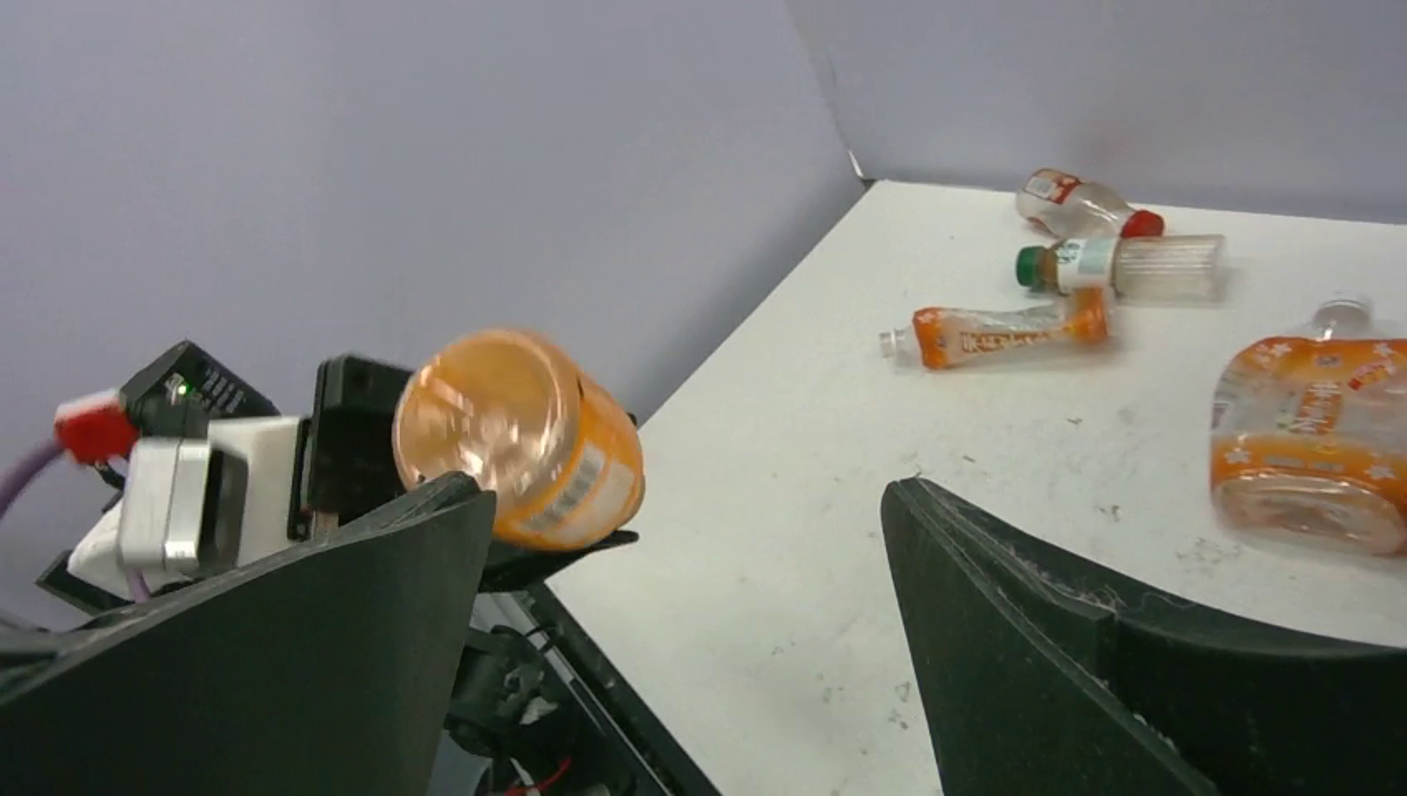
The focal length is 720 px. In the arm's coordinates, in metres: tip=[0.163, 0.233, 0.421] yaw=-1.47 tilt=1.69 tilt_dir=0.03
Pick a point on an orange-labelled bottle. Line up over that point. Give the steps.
Orange-labelled bottle: at (505, 415)
Going straight down, the gripper lands: below the picture
Gap right in the picture: about -0.063 m
Gap up in the picture: about 0.056 m
Picture right, in the arm's axes = (cos(yaw), sin(yaw)) = (cos(-1.47), sin(-1.47)) = (0.101, -0.995)
Picture up, in the arm's axes = (-sin(yaw), cos(yaw)) = (0.995, 0.101)
Move = gap right * picture right + gap up * picture up = -0.063 * (0.101, -0.995) + 0.056 * (0.995, 0.101) = (0.049, 0.068) m
Target = tip + move = (0.163, 0.233) + (0.049, 0.068) = (0.212, 0.301) m
Length of the move = sqrt(0.049^2 + 0.068^2) = 0.084 m
Lined up before the move (within 0.02 m)? 0.084 >= 0.02, so no
